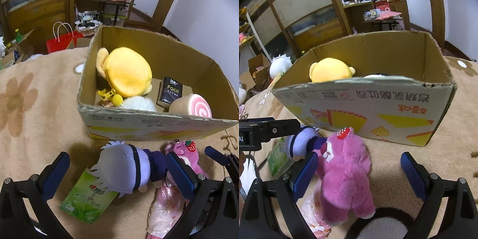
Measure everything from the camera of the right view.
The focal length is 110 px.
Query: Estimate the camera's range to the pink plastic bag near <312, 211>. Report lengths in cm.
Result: 10.6cm
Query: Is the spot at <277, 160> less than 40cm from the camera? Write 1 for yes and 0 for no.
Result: 1
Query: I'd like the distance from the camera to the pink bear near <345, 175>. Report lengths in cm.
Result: 9.7cm
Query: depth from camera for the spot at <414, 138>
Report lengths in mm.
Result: 126mm
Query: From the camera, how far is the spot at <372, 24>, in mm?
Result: 1008mm
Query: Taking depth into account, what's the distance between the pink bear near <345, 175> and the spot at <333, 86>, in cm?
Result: 8.0cm
